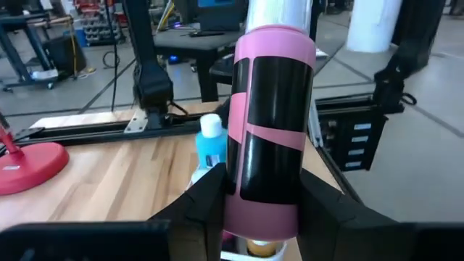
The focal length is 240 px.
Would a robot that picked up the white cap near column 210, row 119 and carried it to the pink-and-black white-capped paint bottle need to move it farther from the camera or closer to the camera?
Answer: closer
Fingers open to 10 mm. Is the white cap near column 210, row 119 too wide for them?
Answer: yes
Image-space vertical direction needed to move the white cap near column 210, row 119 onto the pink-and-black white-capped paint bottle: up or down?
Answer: up
